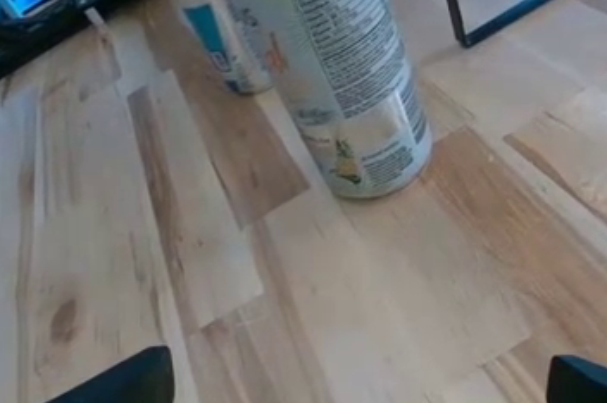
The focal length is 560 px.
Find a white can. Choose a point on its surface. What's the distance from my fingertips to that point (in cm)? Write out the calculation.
Where the fingertips would meet: pixel (373, 374), depth: about 10.9 cm
White can: pixel (312, 12), depth: about 19.9 cm
Ahead = object depth - fingertip depth = 19.9 - 10.9 = 9.0 cm
Right of the fingertips: about -1.3 cm
Down from the fingertips: about -11.4 cm
Distance = sqrt(ahead^2 + right^2 + down^2) = sqrt(9.0^2 + (-1.3)^2 + (-11.4)^2) = 14.6 cm
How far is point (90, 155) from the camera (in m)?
0.418
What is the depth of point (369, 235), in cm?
25.7
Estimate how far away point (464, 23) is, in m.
0.332
